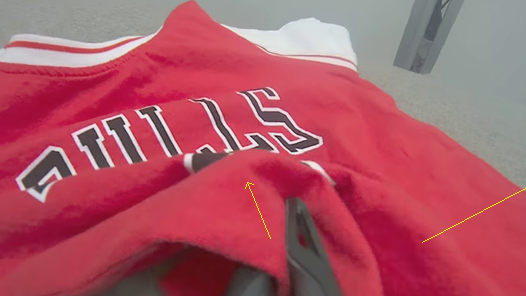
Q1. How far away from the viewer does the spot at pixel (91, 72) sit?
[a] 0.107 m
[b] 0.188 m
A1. [b]

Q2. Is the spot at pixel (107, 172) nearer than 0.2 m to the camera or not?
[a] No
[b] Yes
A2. [b]

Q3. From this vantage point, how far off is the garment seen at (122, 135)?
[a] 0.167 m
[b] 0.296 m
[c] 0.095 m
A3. [a]

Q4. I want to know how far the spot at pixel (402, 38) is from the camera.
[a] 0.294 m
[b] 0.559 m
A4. [b]

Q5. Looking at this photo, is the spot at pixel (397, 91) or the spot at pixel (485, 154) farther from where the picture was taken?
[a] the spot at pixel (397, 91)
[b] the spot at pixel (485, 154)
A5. [a]

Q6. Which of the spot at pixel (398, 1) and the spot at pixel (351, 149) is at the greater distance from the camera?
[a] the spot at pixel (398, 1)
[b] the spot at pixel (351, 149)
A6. [a]

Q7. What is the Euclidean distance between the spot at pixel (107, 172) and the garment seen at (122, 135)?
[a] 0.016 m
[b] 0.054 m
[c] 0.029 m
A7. [b]

